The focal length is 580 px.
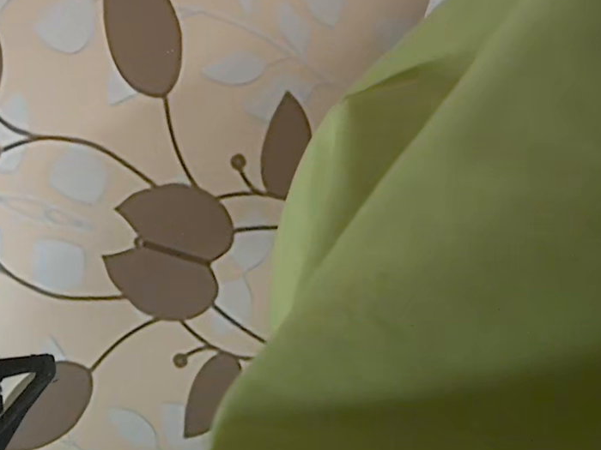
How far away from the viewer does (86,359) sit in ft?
2.165

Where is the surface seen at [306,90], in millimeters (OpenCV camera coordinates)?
(3, -143, 650)

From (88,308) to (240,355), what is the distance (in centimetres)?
18.7

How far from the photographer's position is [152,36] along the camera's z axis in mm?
607

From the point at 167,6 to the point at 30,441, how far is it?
0.505 meters

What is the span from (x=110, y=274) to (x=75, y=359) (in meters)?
0.106

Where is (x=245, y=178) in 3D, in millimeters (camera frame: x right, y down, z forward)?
(-65, -51, 655)

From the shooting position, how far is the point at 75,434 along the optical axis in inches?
26.54

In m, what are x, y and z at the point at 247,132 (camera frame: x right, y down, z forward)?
(-0.062, -0.099, 0.646)

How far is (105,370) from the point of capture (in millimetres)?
667

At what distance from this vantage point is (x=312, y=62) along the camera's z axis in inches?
25.40

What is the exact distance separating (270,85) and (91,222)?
24.9 centimetres

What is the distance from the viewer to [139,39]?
0.605 metres

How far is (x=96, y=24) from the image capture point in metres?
0.593

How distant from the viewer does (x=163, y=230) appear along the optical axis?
64.9 cm

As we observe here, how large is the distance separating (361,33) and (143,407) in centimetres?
48.0

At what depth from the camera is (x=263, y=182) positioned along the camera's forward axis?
2.165 feet
